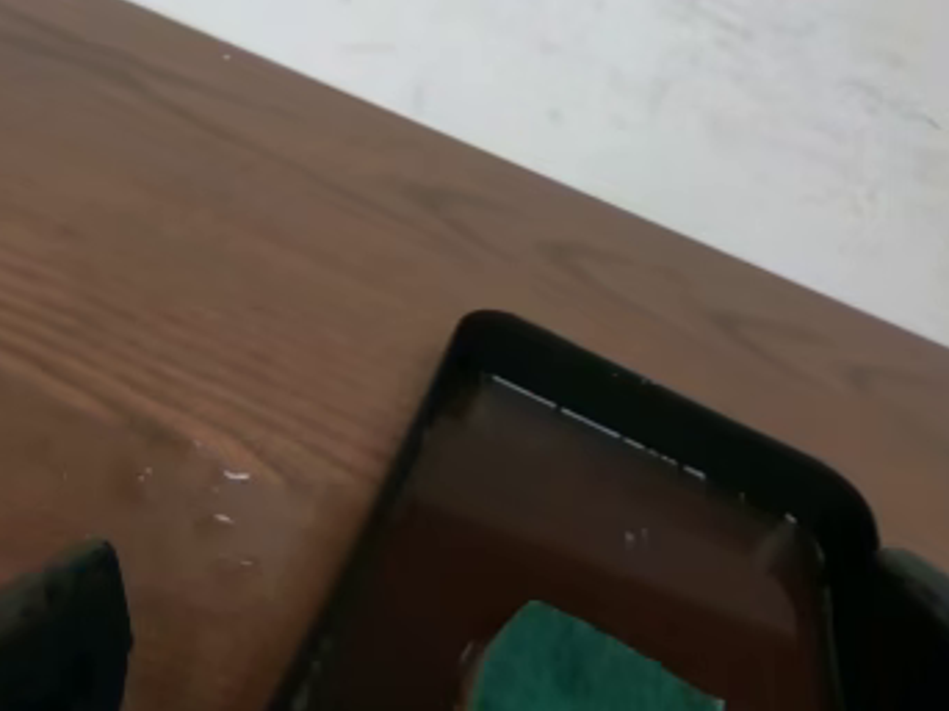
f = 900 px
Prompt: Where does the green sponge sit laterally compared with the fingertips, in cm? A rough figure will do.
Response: 3 cm right

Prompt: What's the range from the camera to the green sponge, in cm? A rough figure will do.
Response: around 26 cm

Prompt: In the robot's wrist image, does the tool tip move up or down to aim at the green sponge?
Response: down

